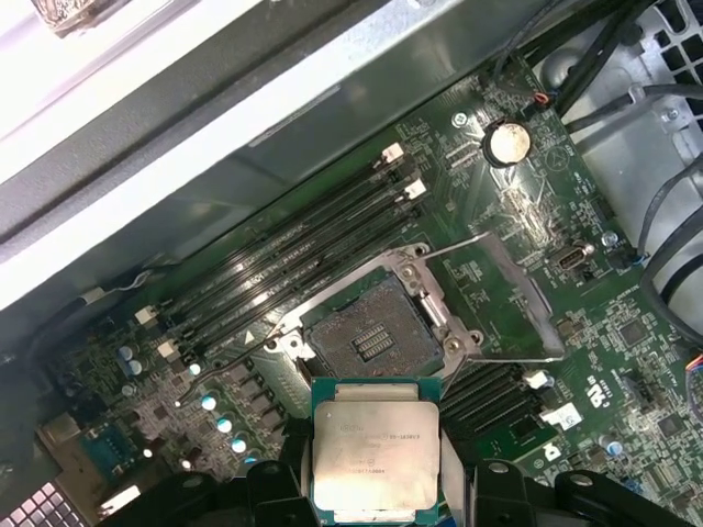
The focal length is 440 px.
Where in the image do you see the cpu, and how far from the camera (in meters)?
(376, 445), 0.148 meters

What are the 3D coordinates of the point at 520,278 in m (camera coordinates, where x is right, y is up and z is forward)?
(0.091, -0.005, 0.232)

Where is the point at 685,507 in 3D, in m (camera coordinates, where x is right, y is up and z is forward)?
(0.191, -0.136, 0.246)

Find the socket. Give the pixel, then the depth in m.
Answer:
(374, 335), 0.234 m

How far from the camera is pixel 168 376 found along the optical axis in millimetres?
241

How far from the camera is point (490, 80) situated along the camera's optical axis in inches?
8.68

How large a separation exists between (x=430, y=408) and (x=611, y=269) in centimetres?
14.7

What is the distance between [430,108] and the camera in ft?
0.730

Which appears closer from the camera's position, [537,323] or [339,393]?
[339,393]

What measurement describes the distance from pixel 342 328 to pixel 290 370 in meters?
0.037

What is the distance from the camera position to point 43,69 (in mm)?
243

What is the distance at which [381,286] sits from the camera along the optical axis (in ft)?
0.754

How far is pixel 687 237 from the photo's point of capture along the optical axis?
17.9 cm

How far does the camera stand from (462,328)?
21.9 cm

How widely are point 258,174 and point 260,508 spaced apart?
0.110m

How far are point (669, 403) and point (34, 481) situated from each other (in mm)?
328

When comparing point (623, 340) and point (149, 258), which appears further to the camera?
point (623, 340)

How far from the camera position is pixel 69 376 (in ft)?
0.789

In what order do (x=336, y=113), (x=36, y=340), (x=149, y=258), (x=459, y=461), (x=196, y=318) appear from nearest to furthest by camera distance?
(x=459, y=461), (x=336, y=113), (x=36, y=340), (x=149, y=258), (x=196, y=318)
